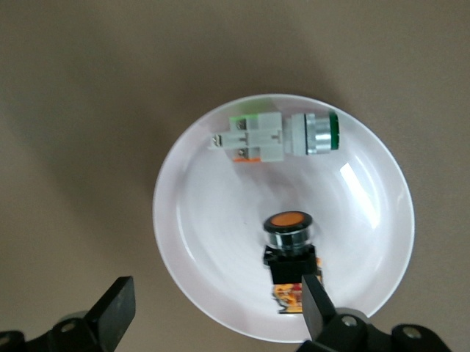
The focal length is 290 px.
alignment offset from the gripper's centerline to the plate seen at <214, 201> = left 0.2 in, up 1.3 in
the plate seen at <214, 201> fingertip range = 3.0 in
